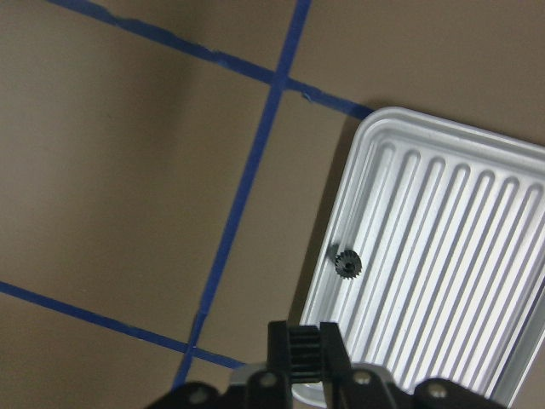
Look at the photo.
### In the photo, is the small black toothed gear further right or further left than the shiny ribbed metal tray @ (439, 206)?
left

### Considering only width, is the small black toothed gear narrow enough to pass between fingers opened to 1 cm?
no

